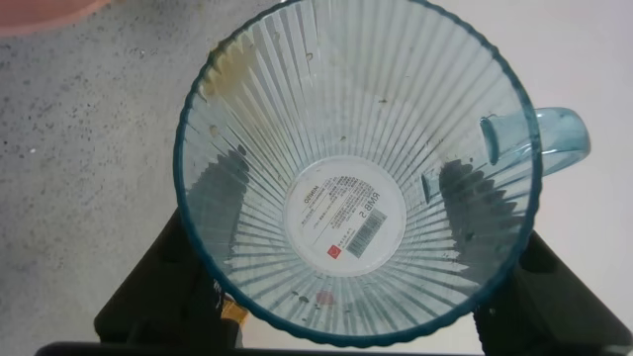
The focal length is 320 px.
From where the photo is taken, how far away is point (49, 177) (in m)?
0.246

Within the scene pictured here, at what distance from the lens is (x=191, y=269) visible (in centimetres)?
7.8

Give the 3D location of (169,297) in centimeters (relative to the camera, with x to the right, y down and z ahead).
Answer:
(-3.2, 2.6, 7.1)

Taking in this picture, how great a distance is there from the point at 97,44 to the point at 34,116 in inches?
2.50

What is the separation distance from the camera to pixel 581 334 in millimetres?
65

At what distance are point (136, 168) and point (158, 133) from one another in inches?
1.74

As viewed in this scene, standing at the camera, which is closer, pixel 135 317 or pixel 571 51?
pixel 135 317

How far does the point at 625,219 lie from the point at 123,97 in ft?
2.084

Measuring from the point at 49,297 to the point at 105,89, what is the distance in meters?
0.231

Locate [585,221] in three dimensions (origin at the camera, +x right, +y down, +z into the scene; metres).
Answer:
(0.377, 0.055, 0.442)

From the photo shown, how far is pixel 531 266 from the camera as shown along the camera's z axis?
0.080m

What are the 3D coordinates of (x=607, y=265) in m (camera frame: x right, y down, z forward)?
(0.416, 0.119, 0.451)

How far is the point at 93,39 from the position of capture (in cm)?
21.6

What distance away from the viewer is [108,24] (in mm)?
220

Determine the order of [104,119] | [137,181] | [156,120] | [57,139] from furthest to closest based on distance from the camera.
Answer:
[137,181] > [156,120] > [104,119] > [57,139]

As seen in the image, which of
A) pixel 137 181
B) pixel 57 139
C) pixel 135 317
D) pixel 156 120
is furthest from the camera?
pixel 137 181

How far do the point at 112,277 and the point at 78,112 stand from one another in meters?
0.270

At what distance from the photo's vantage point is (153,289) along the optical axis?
2.84 inches

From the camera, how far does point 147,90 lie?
0.291 meters

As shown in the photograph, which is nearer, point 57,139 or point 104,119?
point 57,139

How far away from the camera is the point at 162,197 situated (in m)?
0.425
